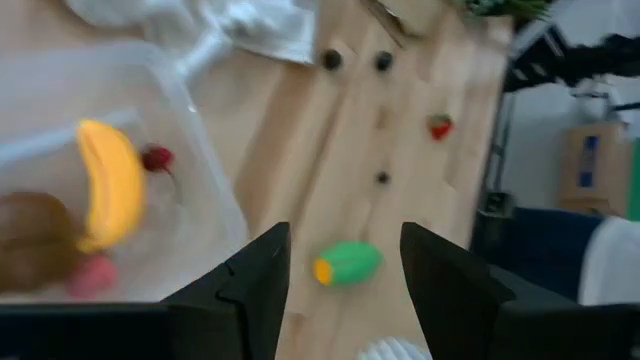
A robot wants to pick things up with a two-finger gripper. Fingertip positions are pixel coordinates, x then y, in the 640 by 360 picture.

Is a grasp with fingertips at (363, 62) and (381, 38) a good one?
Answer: No

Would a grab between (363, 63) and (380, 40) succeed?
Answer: No

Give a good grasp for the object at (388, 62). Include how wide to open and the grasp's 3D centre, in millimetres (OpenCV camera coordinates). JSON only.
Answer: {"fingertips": [[374, 46], [386, 77]], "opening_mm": 44, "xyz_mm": [80, -164, 440]}

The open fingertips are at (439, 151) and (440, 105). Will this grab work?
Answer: Yes

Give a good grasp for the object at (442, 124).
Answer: [[434, 147], [439, 107]]

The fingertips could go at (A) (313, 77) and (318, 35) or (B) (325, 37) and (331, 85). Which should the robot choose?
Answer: B

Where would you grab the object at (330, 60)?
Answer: [[328, 77], [331, 46]]

